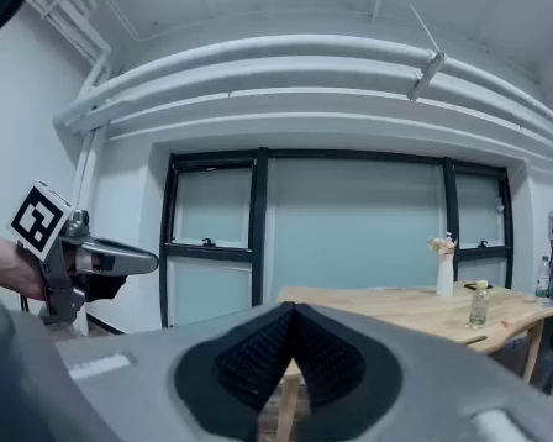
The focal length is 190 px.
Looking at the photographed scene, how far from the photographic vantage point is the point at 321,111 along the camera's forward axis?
4.155 ft

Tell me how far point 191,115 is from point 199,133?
7.58 inches

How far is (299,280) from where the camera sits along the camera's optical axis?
1.533 m

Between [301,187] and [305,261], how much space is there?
638 millimetres

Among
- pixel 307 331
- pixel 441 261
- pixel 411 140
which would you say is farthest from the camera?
pixel 411 140

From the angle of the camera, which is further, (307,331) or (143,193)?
(143,193)

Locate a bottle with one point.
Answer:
(475, 305)

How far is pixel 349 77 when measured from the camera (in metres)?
0.920

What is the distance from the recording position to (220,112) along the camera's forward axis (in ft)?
4.363

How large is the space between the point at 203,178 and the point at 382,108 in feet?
5.472

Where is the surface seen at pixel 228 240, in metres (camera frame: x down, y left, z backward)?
(0.171, 0.423, -1.639)

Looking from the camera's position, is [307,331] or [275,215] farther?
[275,215]

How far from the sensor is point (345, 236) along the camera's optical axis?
1506 mm

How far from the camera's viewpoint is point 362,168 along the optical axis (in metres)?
1.524

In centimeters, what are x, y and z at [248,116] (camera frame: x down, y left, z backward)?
(-80.6, 22.4, -132.2)

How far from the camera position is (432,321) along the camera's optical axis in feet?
1.804

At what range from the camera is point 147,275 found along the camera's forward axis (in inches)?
56.65

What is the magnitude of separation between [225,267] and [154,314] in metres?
0.827
